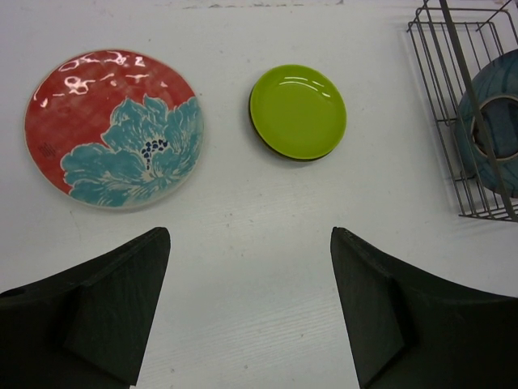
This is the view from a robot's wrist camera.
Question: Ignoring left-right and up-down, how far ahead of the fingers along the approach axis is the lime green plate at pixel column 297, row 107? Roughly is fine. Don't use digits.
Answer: Thirteen inches.

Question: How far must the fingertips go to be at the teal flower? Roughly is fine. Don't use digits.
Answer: Thirteen inches.

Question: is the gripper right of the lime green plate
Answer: No.

